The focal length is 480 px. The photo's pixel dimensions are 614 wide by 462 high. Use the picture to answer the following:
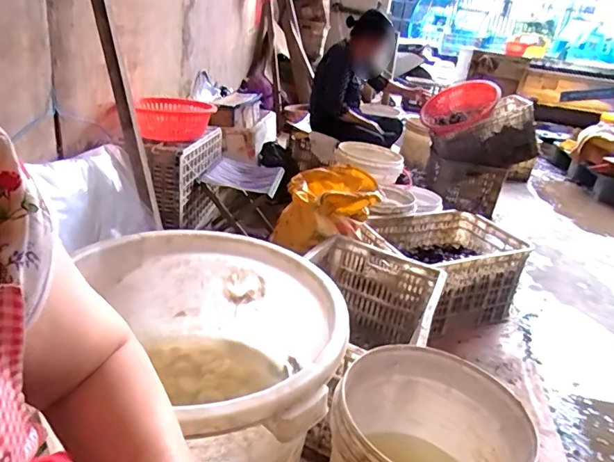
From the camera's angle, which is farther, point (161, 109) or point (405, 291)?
point (161, 109)

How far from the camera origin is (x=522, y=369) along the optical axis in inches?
57.84

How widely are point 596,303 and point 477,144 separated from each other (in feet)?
3.441

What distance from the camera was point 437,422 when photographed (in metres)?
0.915

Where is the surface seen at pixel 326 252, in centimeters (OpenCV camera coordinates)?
(6.0, 6.6, 149.0)

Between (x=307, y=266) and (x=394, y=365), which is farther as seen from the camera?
(x=394, y=365)

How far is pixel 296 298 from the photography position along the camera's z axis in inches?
34.00

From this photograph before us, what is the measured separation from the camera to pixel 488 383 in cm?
83.4

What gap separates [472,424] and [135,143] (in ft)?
3.648

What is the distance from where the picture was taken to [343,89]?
9.024 feet

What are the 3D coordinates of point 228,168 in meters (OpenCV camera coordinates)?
(-0.320, -0.255, 1.933)

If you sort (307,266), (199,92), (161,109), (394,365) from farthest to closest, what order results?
(199,92), (161,109), (394,365), (307,266)

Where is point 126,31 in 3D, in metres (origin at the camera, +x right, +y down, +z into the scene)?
(-0.607, -0.671, 1.603)

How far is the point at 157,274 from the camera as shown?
36.77 inches

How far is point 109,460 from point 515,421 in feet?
2.278

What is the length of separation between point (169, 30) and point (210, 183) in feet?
2.394

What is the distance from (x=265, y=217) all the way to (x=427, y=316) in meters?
0.886

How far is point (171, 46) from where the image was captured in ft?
6.829

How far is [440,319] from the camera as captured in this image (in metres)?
1.539

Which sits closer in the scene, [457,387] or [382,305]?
[457,387]

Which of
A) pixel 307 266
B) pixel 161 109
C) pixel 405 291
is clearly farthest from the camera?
pixel 161 109

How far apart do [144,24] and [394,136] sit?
1.370 m

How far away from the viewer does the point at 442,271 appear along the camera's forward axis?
131.6cm
